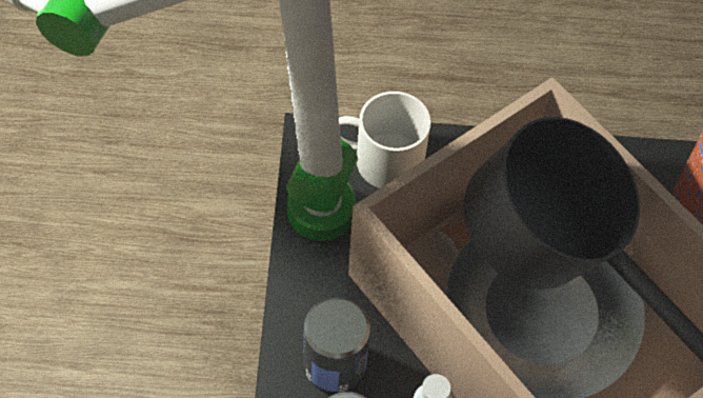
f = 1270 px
Along the viewing direction, how far away is the can located at (336, 344) (m)? Tell me briefly. 1.40 m.
For this image, determine the depth of the spot at pixel (221, 275). Use m. Tell me briefly. It's roughly 2.36 m from the lens.
The mug located at (393, 131) is how far from the camera (m)? Tell me briefly. Its depth is about 1.66 m.
What's the distance to the spot at pixel (447, 364) from the camera position (m)? Tell me briefly. That's 1.44 m.
How far away does the spot at pixel (261, 12) sit from the point where this was shot (m)? Tell me briefly. Approximately 2.67 m.
How far does the can located at (336, 344) sit from the spot at pixel (267, 291) (m)? Tell me briefly. The distance is about 0.18 m.
